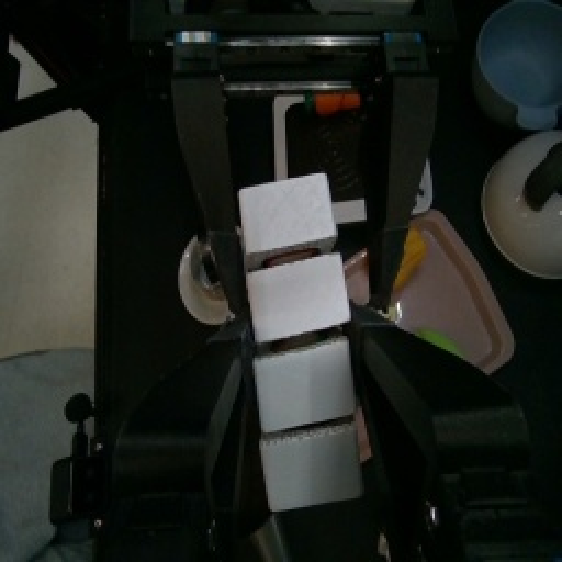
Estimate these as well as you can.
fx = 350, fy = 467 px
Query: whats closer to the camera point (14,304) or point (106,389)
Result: point (106,389)
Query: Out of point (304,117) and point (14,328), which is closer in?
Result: point (304,117)
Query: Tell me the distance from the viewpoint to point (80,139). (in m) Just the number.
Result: 1.45
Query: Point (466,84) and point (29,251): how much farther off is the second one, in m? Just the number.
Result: 0.89
